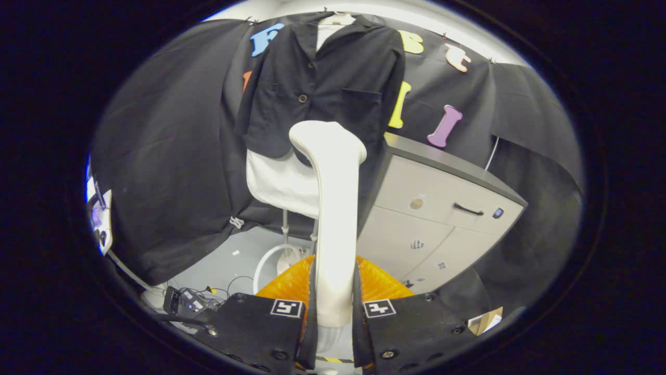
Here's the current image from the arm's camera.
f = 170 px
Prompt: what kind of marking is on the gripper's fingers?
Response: black and white square fiducial tags

Prompt: Which lies at the greater depth: the black jacket at pixel (333, 78) or the garment steamer at pixel (333, 208)?
Response: The black jacket

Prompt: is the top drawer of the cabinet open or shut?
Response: shut

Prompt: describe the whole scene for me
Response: A gripper with orange fingers is holding a white wand-like tool, likely a garment steamer head, in front of a hanging black jacket. Behind it are black curtains with colourful letters on them, and a light grey cabinet stands to the right. Some cables and dark electronics sit on the floor at the lower left.

